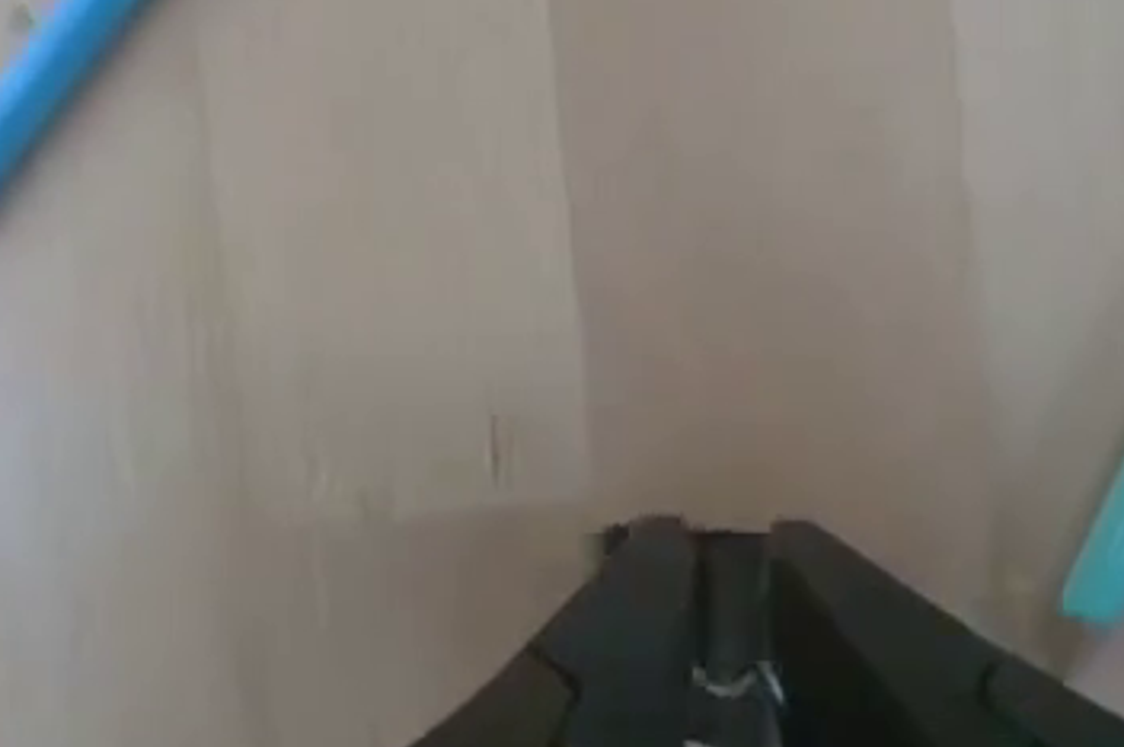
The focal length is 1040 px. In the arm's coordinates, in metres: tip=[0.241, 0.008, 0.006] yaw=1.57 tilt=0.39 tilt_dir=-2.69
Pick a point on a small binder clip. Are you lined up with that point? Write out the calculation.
Small binder clip: pixel (723, 703)
Going straight down, the gripper lands at: (734, 574)
Error right in the image ≈ -0.001 m
Error up in the image ≈ -0.015 m
Image right, in the arm's axes = (cos(yaw), sin(yaw)) = (cos(1.57), sin(1.57)) = (0.001, 1.000)
Image up, in the arm's axes = (-sin(yaw), cos(yaw)) = (-1.000, 0.001)
Move = error right * image right + error up * image up = -0.001 * (0.001, 1.000) + (-0.015) * (-1.000, 0.001) = (0.015, -0.001) m
New position = tip + move = (0.241, 0.008) + (0.015, -0.001) = (0.256, 0.007) m
Distance to move = sqrt(0.015^2 + (-0.001)^2) = 0.015 m
Lined up (within 0.02 m)? 0.015 < 0.02, so yes
